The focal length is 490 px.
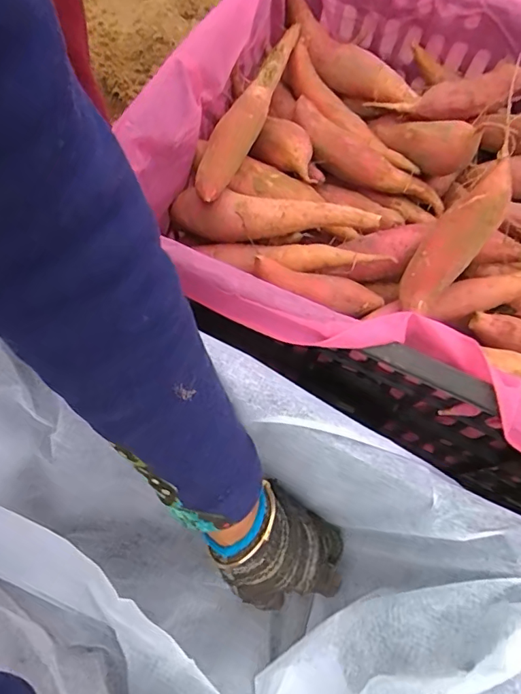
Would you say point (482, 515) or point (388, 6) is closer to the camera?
point (482, 515)

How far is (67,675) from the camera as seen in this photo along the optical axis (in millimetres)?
366

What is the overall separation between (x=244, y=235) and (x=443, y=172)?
0.590ft

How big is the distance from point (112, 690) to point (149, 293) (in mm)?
341

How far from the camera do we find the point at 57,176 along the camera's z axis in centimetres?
18.4

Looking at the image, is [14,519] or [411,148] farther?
[411,148]

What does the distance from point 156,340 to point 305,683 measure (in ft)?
0.929

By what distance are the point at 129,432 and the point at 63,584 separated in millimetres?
191

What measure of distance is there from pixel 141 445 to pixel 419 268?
0.718ft

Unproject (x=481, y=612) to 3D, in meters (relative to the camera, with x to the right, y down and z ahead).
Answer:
(0.140, 0.170, 0.326)

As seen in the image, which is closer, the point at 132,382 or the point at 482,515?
the point at 132,382

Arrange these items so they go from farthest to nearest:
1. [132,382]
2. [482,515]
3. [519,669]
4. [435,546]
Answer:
[435,546] → [482,515] → [519,669] → [132,382]

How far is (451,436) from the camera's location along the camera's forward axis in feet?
1.411

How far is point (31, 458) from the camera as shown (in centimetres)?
39.7

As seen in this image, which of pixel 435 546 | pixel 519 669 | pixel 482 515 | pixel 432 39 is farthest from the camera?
pixel 432 39

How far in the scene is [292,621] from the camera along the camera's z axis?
46.3 cm

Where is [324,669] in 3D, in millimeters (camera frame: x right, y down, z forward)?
(45, 233, 360)

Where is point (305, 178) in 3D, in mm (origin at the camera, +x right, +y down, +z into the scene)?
(38, -145, 428)

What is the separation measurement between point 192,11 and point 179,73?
514 mm

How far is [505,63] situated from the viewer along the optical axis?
1.445 feet

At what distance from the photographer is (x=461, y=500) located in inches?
13.20

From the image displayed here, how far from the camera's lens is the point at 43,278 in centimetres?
20.8

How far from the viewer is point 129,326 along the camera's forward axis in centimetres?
23.2
